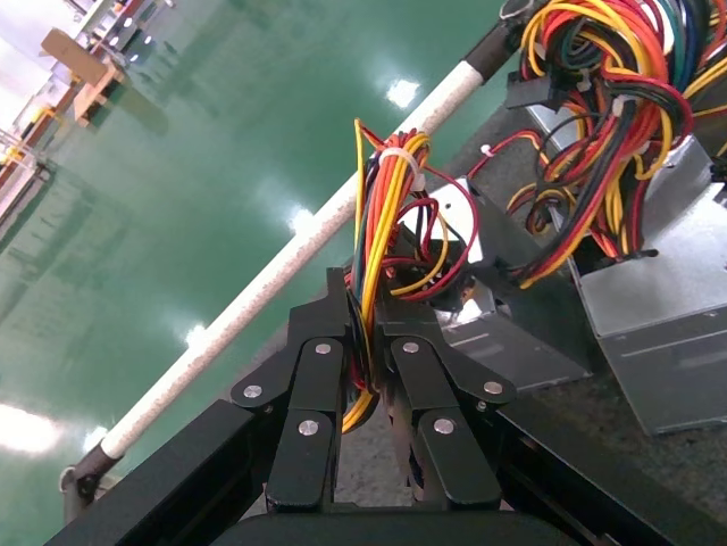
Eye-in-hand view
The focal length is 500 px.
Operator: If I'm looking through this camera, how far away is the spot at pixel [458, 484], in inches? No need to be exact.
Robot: 3 inches
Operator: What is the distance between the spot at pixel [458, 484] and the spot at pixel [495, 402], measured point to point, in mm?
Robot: 28 millimetres
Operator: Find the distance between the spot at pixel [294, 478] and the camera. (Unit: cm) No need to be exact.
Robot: 8 centimetres
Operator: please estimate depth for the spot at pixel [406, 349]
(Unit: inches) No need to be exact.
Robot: 5 inches
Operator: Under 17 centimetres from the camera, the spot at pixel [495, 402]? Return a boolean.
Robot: True
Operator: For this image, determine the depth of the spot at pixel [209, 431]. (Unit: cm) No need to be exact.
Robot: 9 centimetres
